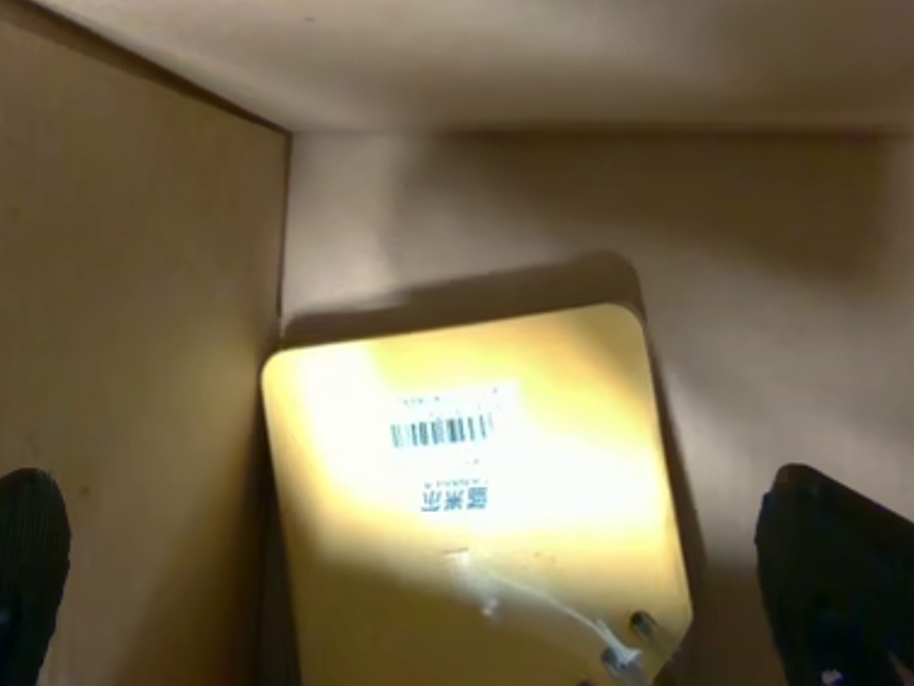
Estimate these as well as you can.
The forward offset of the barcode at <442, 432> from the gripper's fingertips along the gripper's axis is 5 centimetres.
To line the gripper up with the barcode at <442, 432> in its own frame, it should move 1 centimetre right and 3 centimetres down.
